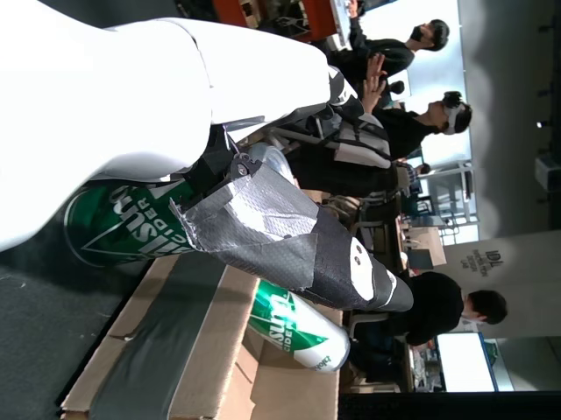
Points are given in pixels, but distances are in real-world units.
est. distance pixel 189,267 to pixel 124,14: 9 inches
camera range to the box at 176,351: 7 inches
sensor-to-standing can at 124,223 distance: 8 inches
